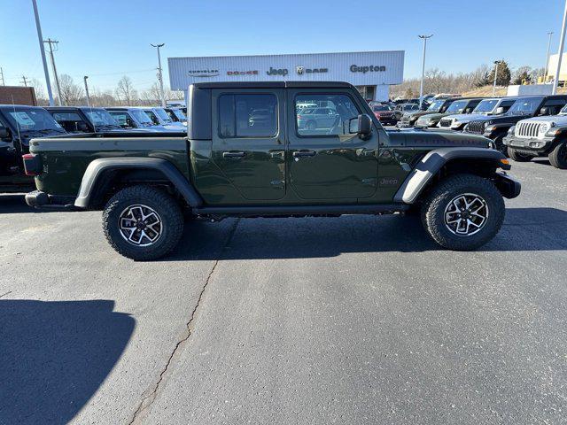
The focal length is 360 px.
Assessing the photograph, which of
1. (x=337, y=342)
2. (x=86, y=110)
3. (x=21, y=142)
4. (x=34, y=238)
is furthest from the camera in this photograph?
(x=86, y=110)

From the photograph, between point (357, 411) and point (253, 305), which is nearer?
point (357, 411)

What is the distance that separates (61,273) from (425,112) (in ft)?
67.9

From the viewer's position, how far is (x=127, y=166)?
4.00m

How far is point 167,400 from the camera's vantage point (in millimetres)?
2219

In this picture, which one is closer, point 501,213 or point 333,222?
point 501,213

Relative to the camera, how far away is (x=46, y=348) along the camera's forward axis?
108 inches

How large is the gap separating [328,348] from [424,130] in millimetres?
3243

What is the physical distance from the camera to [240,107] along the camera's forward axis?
4133mm

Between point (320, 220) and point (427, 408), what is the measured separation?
3.78 meters

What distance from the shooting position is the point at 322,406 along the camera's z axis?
2135 millimetres

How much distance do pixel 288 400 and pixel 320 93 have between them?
10.4ft

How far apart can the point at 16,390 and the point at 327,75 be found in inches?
1852

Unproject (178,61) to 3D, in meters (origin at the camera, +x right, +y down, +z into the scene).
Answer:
(-12.70, -18.27, 44.12)

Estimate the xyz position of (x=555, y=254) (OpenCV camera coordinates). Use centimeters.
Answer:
(309, 48, 415)

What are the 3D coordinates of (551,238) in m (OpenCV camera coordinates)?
(3.39, 0.33, 4.62)

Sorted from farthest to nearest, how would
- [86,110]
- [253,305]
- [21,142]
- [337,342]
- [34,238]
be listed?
[86,110], [21,142], [34,238], [253,305], [337,342]

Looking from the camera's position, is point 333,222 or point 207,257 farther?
point 333,222

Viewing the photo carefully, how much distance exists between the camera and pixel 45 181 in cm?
424

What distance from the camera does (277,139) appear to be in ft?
13.5

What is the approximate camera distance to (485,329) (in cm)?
283

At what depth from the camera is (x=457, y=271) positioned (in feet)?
12.6

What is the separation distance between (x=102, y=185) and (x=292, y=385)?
10.4 feet
